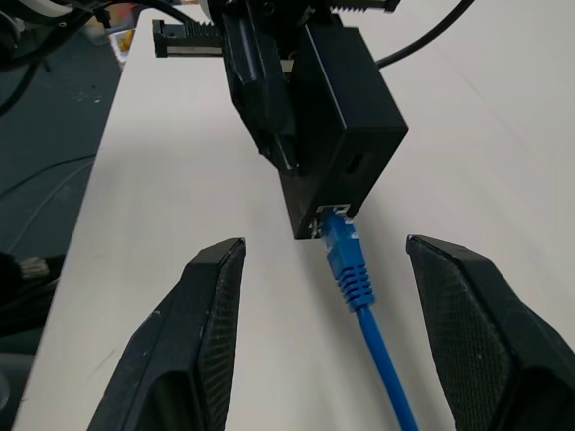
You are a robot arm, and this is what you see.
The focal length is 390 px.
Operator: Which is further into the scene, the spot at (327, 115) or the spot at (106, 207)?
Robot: the spot at (106, 207)
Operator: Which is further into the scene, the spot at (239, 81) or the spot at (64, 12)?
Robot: the spot at (64, 12)
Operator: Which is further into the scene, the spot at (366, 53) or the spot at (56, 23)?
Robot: the spot at (56, 23)
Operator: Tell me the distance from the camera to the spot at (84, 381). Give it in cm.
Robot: 21.8 centimetres
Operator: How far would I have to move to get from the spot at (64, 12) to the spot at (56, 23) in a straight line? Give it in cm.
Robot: 1.2 centimetres
